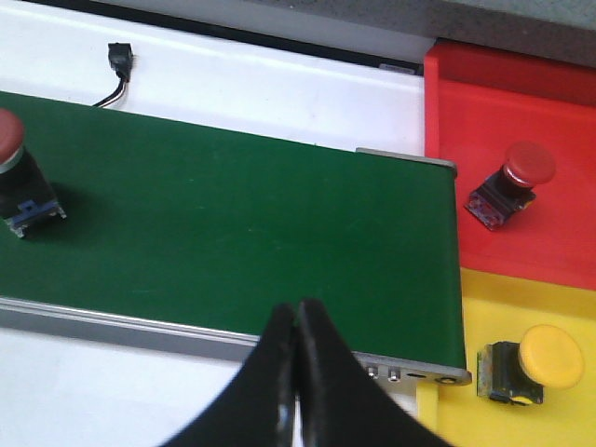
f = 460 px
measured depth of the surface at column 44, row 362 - 12.4 inches.
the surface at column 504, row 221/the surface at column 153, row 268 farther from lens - The surface at column 504, row 221.
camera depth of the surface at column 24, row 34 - 18.2 inches.
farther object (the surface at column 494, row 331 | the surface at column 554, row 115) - The surface at column 554, row 115.
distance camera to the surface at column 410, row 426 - 2.5 inches.
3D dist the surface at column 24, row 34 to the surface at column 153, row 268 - 13.1 inches.
